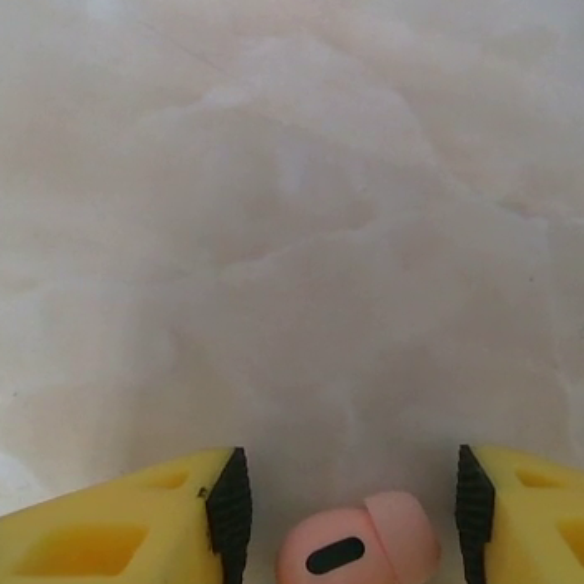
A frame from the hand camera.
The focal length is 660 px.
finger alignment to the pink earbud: Right 0.1 cm; down 0.4 cm
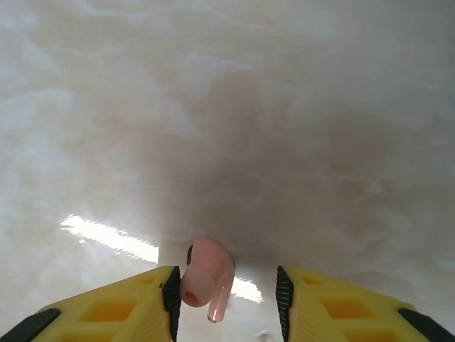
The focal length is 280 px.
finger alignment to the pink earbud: Left 0.7 cm; up 0.2 cm
